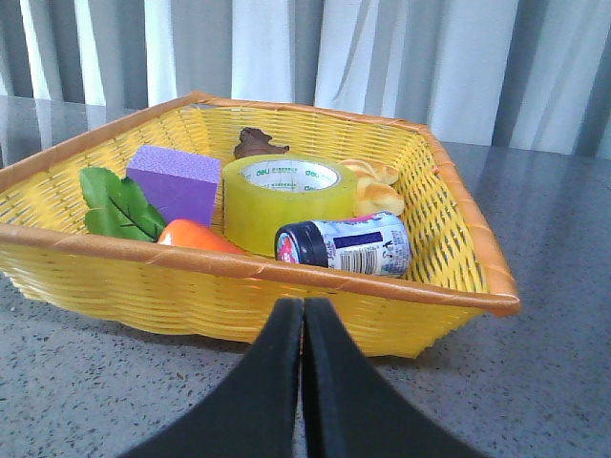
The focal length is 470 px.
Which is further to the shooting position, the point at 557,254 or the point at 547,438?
the point at 557,254

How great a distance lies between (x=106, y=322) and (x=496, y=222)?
0.370 metres

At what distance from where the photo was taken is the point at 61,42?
2.444 ft

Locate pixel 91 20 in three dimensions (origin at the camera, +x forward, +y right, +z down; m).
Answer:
(0.714, -0.318, -0.297)

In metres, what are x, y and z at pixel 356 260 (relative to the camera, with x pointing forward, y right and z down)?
(0.294, 0.034, 0.026)

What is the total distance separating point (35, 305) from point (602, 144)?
0.801m

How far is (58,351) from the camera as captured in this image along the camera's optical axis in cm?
26.6

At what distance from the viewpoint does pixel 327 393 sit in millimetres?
73

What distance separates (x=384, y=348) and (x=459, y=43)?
56.2 centimetres

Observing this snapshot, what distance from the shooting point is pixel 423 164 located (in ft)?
1.523

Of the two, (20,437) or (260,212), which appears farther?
(260,212)

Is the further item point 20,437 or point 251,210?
point 251,210

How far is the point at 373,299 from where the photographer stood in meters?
0.214

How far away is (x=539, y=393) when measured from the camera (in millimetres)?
267

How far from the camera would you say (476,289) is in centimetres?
23.3

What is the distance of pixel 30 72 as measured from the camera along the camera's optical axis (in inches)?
30.66

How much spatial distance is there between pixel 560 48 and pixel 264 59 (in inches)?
16.70

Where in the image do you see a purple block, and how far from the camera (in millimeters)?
[175, 181], 319 millimeters
